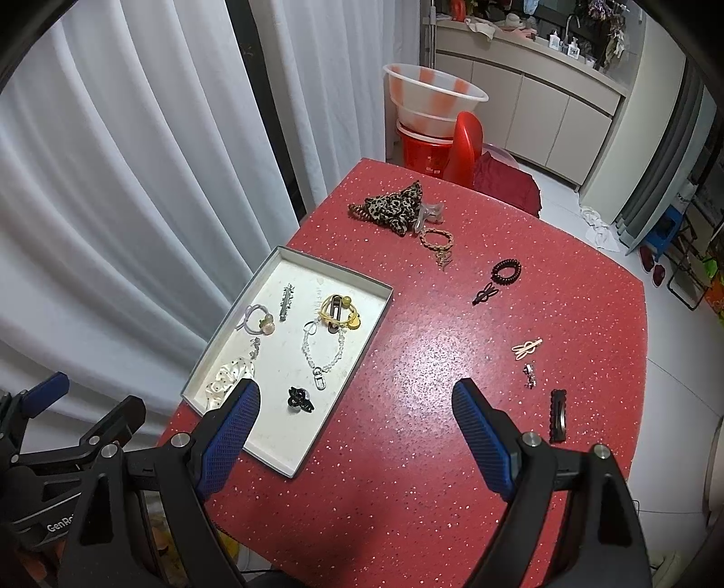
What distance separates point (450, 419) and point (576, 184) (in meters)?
1.853

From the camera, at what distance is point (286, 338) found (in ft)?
1.312

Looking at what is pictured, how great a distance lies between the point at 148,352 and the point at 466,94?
61.06 inches

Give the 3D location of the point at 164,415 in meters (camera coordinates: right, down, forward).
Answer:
(-0.482, 0.270, 0.554)

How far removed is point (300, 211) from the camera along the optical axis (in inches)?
33.84

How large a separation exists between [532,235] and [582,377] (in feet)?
0.948

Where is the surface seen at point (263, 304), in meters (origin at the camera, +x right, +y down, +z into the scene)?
(-0.144, -0.008, 0.431)

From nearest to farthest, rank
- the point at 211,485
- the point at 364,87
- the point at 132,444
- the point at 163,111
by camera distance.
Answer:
the point at 211,485, the point at 163,111, the point at 132,444, the point at 364,87

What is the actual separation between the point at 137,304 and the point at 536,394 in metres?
0.685

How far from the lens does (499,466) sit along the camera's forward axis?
0.227ft

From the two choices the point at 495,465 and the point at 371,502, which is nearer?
the point at 495,465

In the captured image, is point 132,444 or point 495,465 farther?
point 132,444

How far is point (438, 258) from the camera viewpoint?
444 millimetres

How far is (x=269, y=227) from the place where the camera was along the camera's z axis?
670 mm

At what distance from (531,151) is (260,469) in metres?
1.928

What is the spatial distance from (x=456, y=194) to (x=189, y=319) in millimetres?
660

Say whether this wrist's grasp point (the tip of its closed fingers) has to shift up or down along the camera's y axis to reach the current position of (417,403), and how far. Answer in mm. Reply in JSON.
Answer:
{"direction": "down", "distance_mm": 87}

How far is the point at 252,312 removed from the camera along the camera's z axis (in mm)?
427

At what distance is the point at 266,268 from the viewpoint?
1.447 feet

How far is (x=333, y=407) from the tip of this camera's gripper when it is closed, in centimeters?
21.4

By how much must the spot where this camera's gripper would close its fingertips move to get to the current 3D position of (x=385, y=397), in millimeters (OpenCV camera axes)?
(40, 79, 226)

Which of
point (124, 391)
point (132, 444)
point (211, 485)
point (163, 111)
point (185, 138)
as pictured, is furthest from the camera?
point (132, 444)

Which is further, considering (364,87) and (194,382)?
(364,87)

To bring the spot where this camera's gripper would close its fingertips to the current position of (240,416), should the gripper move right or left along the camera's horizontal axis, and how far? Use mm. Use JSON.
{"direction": "left", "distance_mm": 45}

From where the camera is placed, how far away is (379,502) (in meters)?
0.292

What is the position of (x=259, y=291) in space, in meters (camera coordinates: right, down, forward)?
(-0.155, -0.030, 0.443)

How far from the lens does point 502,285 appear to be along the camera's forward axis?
1.356 feet
